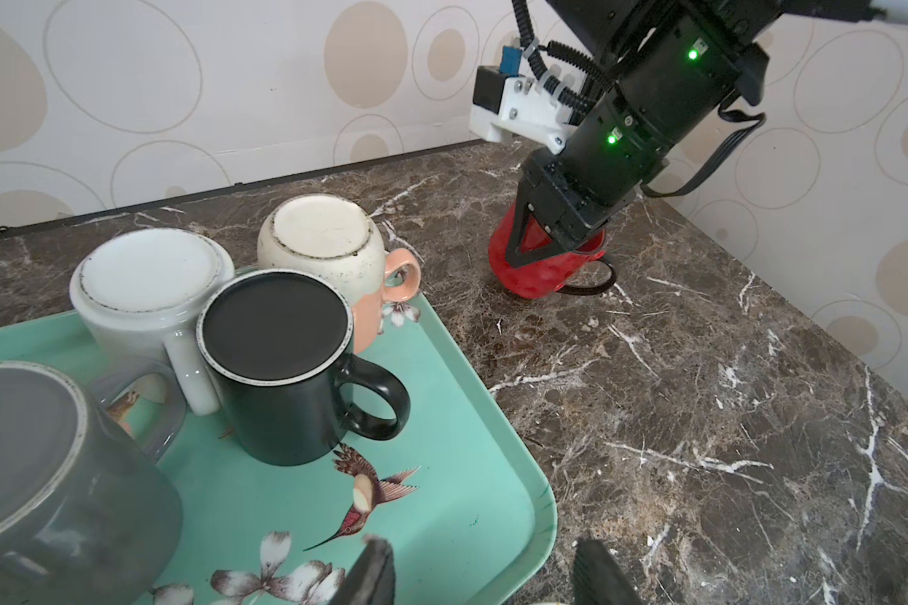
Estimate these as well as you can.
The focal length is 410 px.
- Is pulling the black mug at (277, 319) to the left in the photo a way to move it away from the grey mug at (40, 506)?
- No
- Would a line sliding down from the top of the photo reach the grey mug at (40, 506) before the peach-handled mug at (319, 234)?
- No
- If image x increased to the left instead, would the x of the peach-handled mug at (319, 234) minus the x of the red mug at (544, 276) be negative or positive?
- Positive
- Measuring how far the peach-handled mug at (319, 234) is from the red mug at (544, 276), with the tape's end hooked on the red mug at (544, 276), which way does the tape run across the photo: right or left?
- Left
